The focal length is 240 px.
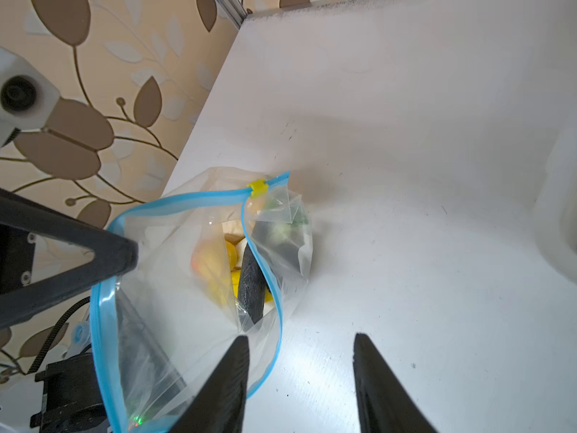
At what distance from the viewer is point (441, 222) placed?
10.64 inches

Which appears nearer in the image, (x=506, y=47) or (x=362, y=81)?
(x=506, y=47)

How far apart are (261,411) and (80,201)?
56.2cm

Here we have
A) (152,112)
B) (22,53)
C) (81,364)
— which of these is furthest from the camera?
(152,112)

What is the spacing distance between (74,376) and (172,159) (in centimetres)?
48.4

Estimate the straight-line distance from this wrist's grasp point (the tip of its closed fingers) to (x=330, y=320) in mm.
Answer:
235

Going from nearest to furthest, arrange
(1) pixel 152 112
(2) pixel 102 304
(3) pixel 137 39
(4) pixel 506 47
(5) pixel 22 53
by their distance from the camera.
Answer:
(2) pixel 102 304, (4) pixel 506 47, (5) pixel 22 53, (3) pixel 137 39, (1) pixel 152 112

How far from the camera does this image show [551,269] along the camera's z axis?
211 millimetres

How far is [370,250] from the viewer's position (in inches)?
12.05

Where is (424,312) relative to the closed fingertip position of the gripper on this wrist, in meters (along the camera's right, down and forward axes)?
(0.144, 0.050, 0.163)

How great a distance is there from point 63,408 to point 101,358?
0.306m

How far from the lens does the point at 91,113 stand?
1.745 feet

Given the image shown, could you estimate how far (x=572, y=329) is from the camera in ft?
0.644

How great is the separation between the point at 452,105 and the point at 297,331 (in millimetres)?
343

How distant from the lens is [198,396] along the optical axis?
6.7 centimetres

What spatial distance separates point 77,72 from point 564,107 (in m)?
0.771

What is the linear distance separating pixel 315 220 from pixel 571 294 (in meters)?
0.270

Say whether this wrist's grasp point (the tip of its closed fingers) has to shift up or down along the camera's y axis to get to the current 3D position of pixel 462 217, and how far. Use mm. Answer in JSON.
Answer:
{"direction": "up", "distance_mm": 47}

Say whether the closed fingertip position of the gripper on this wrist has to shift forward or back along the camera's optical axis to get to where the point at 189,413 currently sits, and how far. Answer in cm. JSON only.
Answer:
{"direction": "back", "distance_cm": 3.3}

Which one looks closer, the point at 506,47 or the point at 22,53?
the point at 506,47

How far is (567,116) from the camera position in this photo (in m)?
0.231

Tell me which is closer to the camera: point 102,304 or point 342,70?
point 102,304

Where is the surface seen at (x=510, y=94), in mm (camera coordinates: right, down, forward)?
(258, -133, 264)

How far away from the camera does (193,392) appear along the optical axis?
0.209 m

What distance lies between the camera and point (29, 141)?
0.483 meters

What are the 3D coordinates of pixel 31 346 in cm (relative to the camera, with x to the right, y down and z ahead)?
(-58.7, 27.9, 59.7)

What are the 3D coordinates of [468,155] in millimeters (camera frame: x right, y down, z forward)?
(212, -67, 272)
